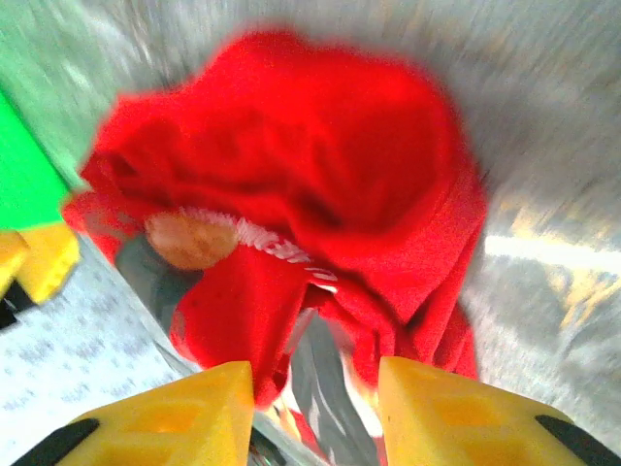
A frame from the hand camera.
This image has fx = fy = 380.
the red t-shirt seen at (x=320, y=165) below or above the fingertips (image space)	Above.
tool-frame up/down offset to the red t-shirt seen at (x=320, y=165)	Up by 4.1 cm.
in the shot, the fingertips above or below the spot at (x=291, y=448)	Above.
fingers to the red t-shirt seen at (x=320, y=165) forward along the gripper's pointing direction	4.3 cm.
